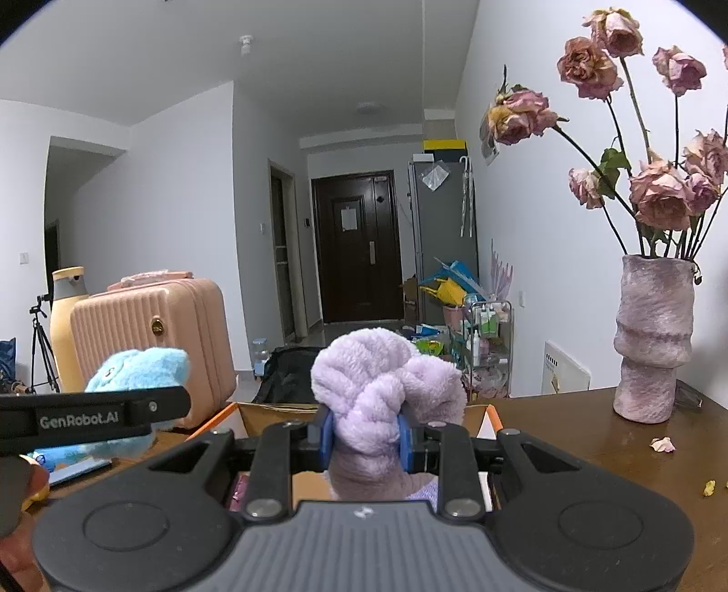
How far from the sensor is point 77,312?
0.446 metres

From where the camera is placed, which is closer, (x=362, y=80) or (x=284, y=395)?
(x=284, y=395)

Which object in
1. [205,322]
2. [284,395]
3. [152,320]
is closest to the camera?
[152,320]

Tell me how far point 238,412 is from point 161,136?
331.0cm

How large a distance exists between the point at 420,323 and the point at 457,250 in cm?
74.6

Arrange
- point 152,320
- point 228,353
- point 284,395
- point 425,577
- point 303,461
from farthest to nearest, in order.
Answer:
point 284,395
point 228,353
point 152,320
point 303,461
point 425,577

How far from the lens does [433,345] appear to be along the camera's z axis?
2606mm

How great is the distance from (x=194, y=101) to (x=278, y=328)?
2511 millimetres

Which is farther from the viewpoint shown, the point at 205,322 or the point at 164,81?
the point at 164,81

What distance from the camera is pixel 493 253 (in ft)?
7.324

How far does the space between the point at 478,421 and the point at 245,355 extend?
8.954 feet

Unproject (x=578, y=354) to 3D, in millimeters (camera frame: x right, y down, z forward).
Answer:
(754, 89, 1023)

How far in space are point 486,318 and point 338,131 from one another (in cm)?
359.4

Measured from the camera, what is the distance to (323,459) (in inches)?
3.81

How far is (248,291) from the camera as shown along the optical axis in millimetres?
2840

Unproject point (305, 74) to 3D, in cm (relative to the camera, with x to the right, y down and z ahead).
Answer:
(-53.8, -231.2, 241.0)

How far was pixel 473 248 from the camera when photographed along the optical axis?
281.9 centimetres

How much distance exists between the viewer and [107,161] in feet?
8.306

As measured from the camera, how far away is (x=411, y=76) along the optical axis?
258.4cm

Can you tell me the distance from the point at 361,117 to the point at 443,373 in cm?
434.9

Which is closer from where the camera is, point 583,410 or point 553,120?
point 553,120

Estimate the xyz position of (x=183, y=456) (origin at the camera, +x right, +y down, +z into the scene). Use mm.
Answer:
(-48, 33, 75)

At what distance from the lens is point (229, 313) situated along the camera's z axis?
2.748 meters
